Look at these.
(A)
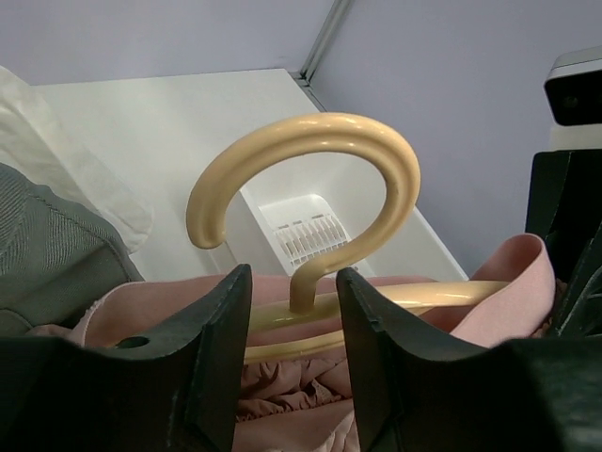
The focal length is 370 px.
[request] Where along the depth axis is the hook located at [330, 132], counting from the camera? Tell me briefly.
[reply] 0.095 metres, roughly.
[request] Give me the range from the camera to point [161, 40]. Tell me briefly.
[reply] The depth is 0.693 metres.
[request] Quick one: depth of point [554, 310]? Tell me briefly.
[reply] 0.186 metres, roughly.
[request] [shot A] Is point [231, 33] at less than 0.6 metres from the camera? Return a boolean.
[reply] false
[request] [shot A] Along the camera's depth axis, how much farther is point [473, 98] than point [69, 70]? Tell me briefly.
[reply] Looks like 0.116 metres.
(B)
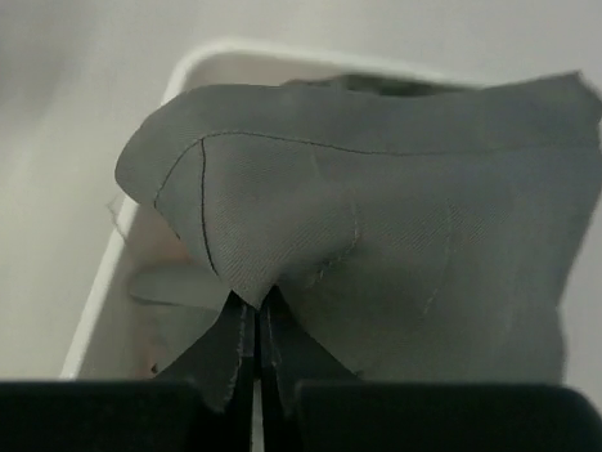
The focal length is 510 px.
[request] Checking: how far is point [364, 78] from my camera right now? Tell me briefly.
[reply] 0.359 metres from the camera.
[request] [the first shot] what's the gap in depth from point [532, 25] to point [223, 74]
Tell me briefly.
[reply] Point [223, 74] is farther by 0.214 metres.
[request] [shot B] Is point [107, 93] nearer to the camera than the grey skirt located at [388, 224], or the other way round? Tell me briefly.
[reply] The grey skirt located at [388, 224], I think.
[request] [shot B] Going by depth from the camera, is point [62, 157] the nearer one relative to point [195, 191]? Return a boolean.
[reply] false
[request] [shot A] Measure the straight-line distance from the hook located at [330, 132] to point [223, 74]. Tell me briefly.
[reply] ~0.852 metres
